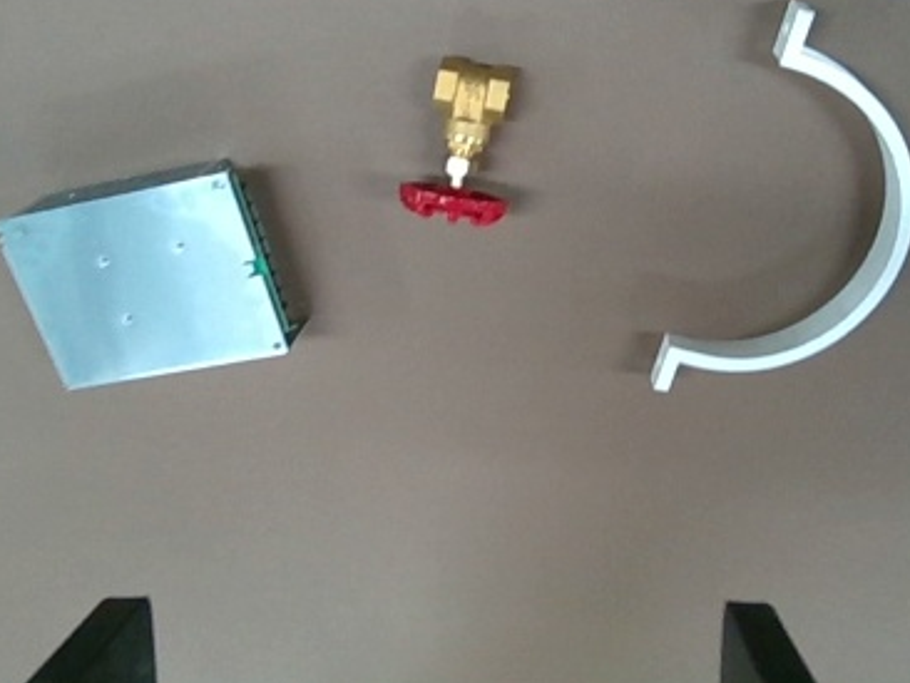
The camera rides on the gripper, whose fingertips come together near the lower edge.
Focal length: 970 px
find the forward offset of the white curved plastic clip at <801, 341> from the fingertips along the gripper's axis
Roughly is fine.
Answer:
Around 12 in
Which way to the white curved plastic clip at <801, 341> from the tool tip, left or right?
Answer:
Right
